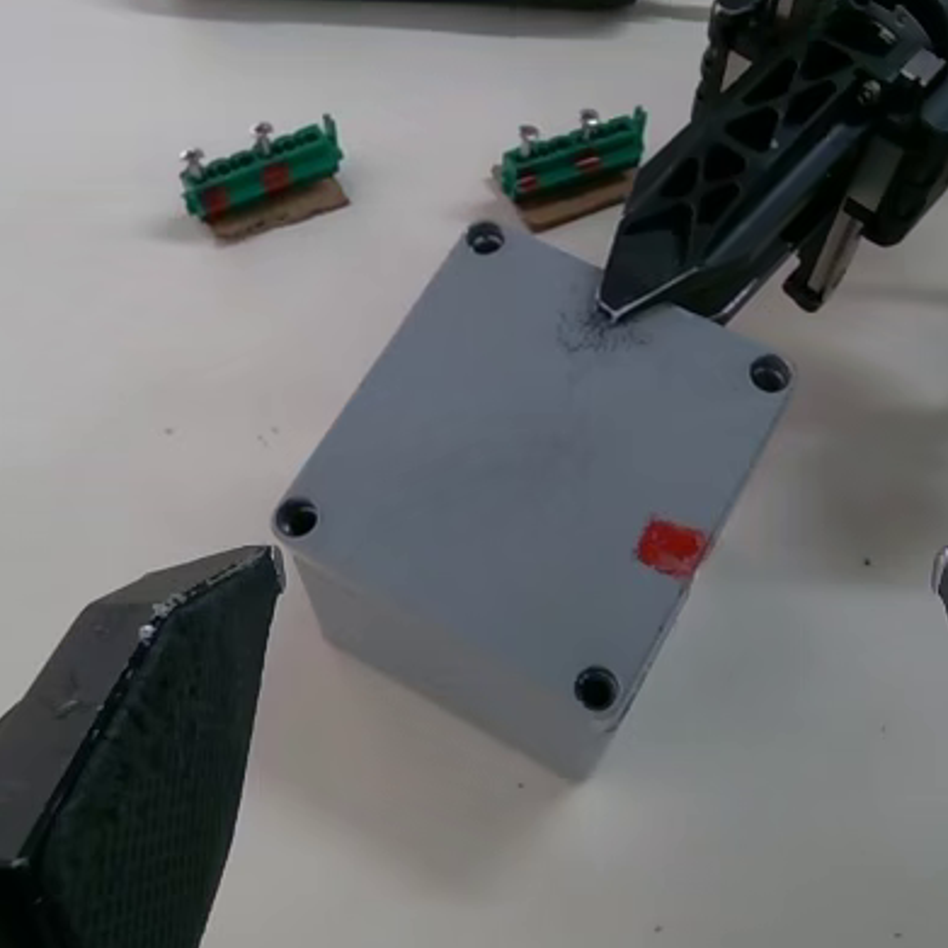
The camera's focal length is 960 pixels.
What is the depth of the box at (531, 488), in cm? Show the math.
True size: about 7.1 cm
Endpoints: (355, 390), (694, 578)
Size in the image = sqrt((694 - 355)^2 + (578 - 390)^2) = 388 px
Depth = focal length * true size / size in the image = 960 * 7.1 / 388 = 17.6 cm
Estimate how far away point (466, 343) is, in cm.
18.3
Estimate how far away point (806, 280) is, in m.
0.235
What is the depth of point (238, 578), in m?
0.089
